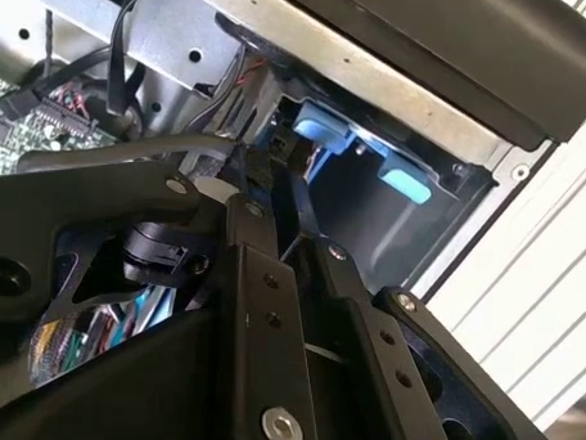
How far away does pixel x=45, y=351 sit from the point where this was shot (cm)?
~24.7 centimetres.
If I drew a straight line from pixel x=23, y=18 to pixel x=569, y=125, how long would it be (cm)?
~26.5 centimetres.
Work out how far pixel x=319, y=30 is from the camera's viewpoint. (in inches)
~5.1 inches.
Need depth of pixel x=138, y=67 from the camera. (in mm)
~243 millimetres.
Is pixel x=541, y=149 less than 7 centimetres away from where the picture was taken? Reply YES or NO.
NO.
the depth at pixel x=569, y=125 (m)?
~0.146 metres.
